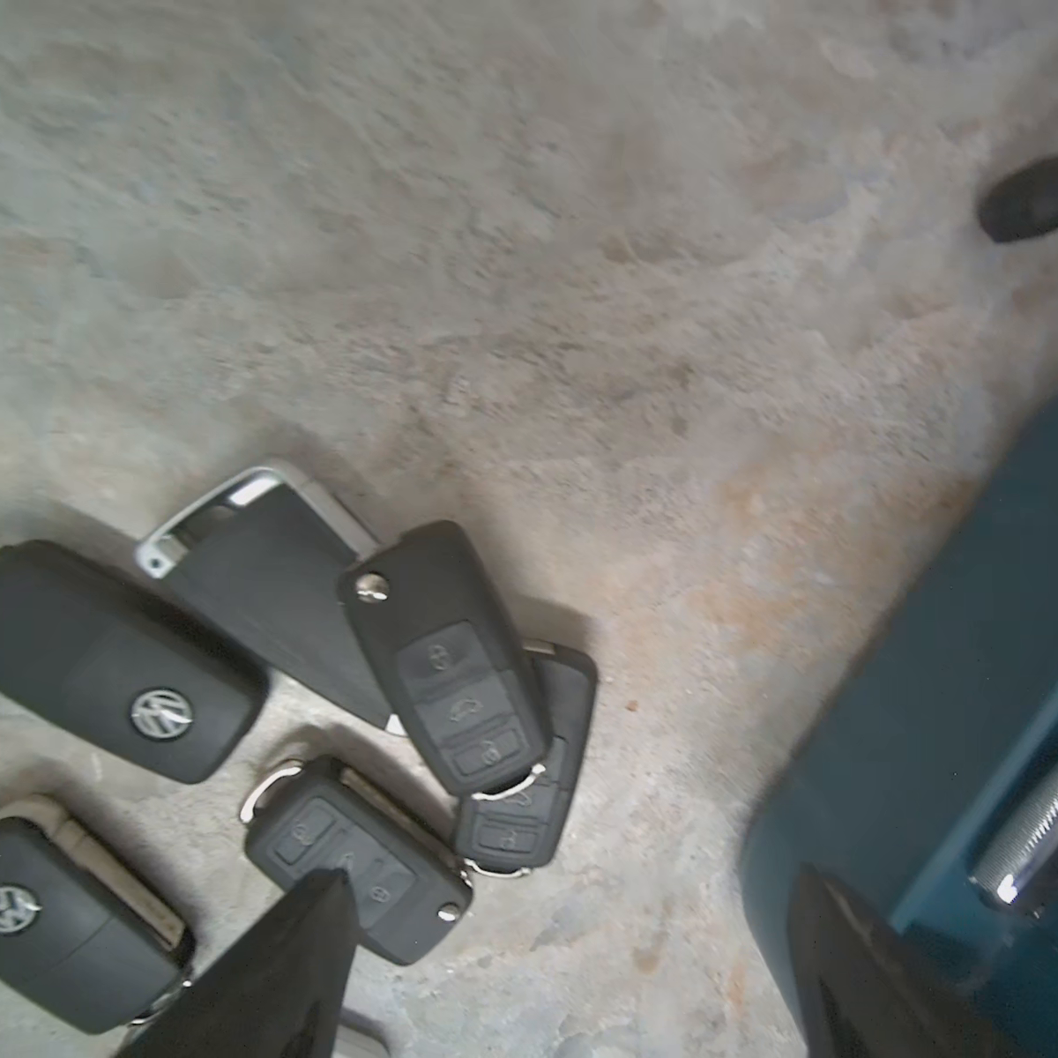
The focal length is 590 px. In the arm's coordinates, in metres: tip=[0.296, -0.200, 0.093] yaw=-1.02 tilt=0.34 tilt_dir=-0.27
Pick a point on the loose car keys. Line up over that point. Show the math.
Loose car keys: at (440, 659)
Spot straight below the gripper: (522, 725)
Gap right in the image ≈ -0.019 m
Gap up in the image ≈ 0.017 m
Image right, in the arm's axes = (cos(yaw), sin(yaw)) = (cos(-1.02), sin(-1.02)) = (0.523, -0.852)
Image up, in the arm's axes = (-sin(yaw), cos(yaw)) = (0.852, 0.523)
Move = gap right · image right + gap up · image up = -0.019 · (0.523, -0.852) + 0.017 · (0.852, 0.523) = (0.005, 0.025) m
New position = tip + move = (0.296, -0.200) + (0.005, 0.025) = (0.301, -0.175) m
Length of the move = √(0.005² + 0.025²) = 0.025 m
Lined up to begin with (within 0.02 m)? 0.025 ≥ 0.02, so no
